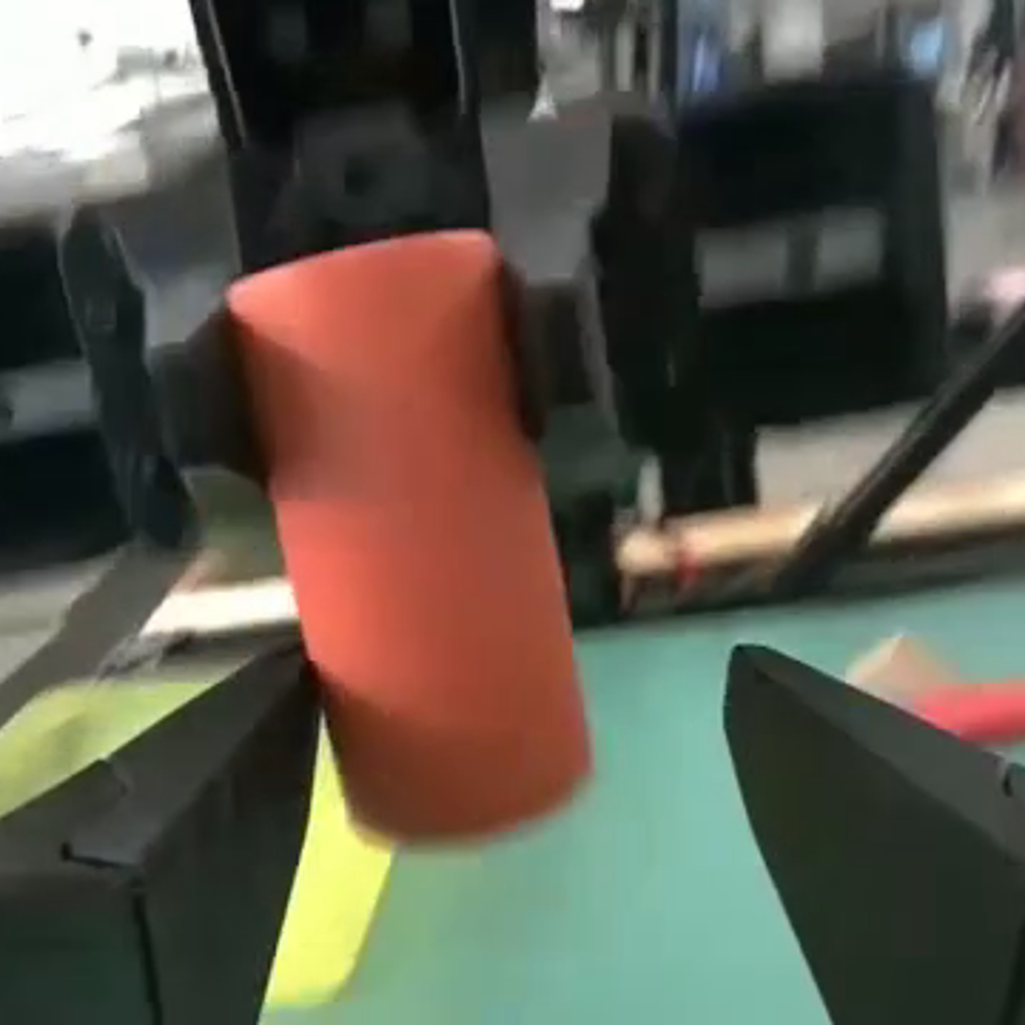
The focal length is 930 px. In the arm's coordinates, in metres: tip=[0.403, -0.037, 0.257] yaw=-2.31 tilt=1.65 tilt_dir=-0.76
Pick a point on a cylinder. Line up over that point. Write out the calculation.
Cylinder: at (408, 545)
Where the gripper would land: (529, 681)
Offset right in the image ≈ -0.010 m
Offset up in the image ≈ -0.010 m, after correcting for the viewing angle (in raw pixels, the point is above the landing spot)
Image right, in the arm's axes = (cos(yaw), sin(yaw)) = (cos(-2.31), sin(-2.31)) = (-0.674, -0.739)
Image up, in the arm's axes = (-sin(yaw), cos(yaw)) = (0.739, -0.674)
Move = offset right × image right + offset up × image up = -0.010 × (-0.674, -0.739) + (-0.010) × (0.739, -0.674) = (-0.001, 0.014) m
Target = tip + move = (0.403, -0.037) + (-0.001, 0.014) = (0.402, -0.023) m
Distance to move = √((-0.001)² + 0.014²) = 0.014 m
Already lined up (within 0.02 m)? 0.014 < 0.02, so yes
